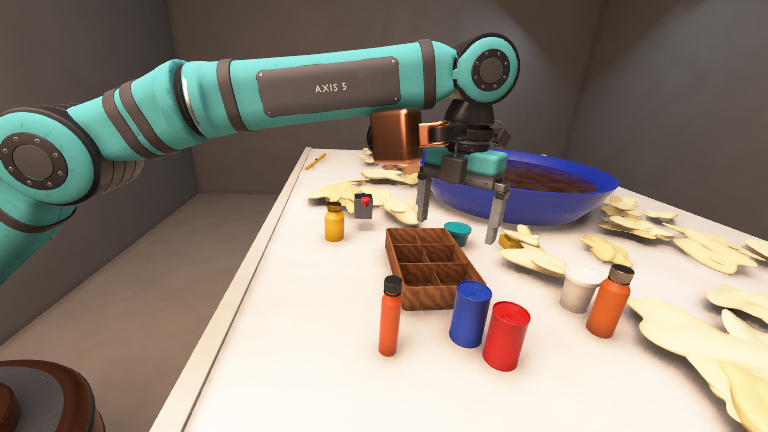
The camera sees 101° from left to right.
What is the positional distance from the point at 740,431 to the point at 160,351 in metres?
1.794

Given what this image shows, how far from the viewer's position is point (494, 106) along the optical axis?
11.036ft

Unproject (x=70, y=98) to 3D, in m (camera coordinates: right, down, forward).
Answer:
(-1.716, -0.643, 1.732)

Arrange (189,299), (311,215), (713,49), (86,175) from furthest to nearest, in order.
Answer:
(713,49), (189,299), (311,215), (86,175)

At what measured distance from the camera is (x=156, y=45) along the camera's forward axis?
2536mm

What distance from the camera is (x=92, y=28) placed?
1.882 metres

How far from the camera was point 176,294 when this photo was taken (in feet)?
5.831

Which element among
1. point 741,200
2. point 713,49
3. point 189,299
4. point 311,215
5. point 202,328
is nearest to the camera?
point 311,215

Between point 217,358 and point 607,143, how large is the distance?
12.022 feet

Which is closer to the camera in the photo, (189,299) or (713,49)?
(189,299)

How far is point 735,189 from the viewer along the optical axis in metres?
2.074

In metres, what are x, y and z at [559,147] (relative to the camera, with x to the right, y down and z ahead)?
(2.016, -0.787, 3.636)

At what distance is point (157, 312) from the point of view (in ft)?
5.364

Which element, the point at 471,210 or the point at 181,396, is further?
the point at 471,210

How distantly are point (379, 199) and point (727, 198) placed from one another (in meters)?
2.519

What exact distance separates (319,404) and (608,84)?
3.798 metres

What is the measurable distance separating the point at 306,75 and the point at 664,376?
67.8cm

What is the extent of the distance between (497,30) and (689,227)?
2.717 m

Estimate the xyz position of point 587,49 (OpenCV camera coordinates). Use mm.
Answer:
(2096, -1715, 3260)

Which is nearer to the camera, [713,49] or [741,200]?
[741,200]

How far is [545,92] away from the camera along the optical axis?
11.073 feet

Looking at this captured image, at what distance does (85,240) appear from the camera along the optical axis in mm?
1842

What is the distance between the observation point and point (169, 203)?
274.7 cm
